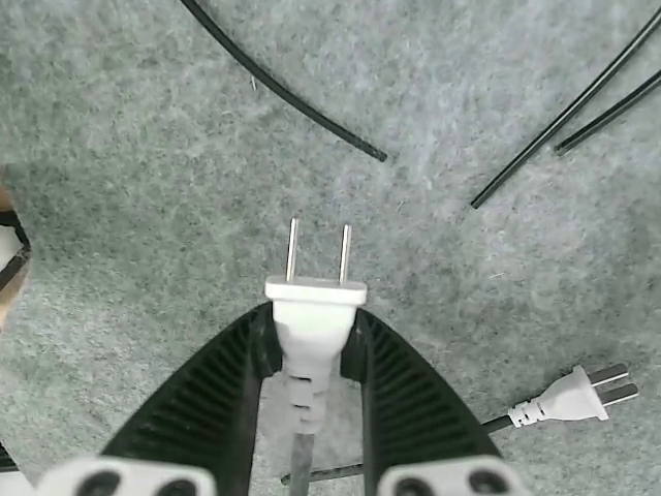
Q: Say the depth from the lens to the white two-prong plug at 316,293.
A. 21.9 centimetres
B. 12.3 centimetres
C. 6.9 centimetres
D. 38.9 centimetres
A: B.
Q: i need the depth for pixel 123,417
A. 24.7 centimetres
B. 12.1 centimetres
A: A.
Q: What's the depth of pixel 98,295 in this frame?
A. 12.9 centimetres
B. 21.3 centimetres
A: B.
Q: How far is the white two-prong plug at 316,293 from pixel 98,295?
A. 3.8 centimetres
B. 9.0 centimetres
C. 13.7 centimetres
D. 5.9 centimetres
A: C.
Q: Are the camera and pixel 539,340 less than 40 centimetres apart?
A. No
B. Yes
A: B.
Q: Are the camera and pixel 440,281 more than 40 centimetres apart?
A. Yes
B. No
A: B.
